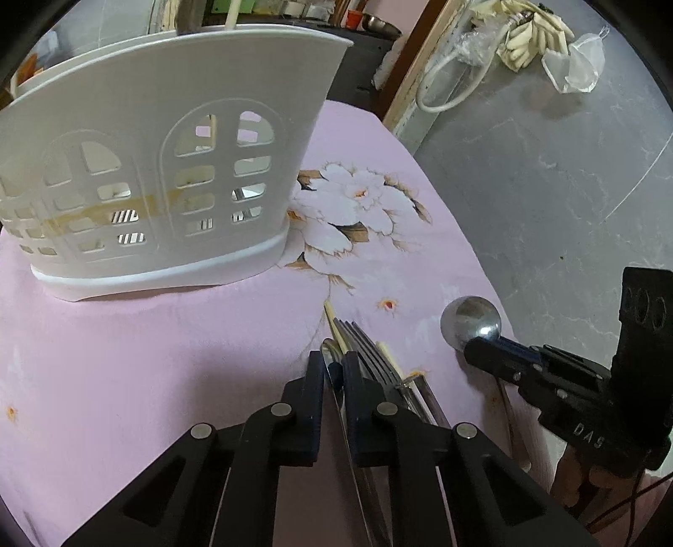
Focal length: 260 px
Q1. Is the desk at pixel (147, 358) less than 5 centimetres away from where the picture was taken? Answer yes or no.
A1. No

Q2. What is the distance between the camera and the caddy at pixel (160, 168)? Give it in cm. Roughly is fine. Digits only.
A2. 6

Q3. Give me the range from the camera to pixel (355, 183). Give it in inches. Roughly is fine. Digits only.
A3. 9

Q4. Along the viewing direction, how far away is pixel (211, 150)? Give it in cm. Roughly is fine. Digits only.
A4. 7

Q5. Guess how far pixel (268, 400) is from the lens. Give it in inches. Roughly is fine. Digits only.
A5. 4

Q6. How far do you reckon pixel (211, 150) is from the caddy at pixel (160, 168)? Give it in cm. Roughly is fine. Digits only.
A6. 2

